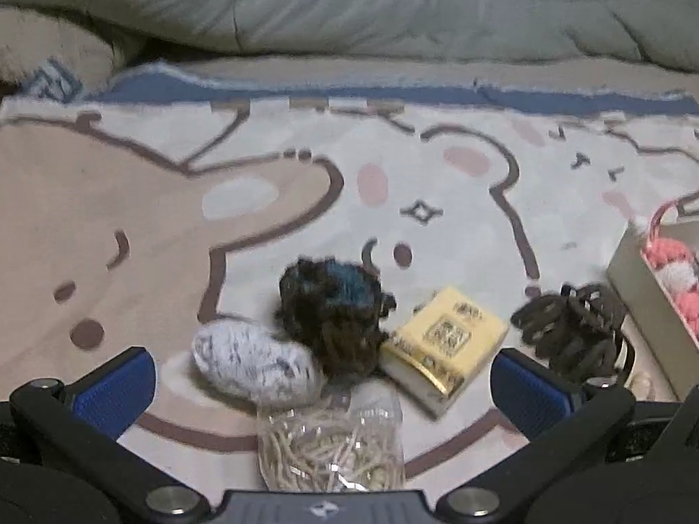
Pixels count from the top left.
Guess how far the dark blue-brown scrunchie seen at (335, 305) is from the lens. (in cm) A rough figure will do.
27
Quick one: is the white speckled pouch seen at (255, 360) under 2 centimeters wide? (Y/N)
N.
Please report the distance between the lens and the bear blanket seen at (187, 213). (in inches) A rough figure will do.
16
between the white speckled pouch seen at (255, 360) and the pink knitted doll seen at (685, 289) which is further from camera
pink knitted doll
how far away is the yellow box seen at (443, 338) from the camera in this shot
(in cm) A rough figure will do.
30
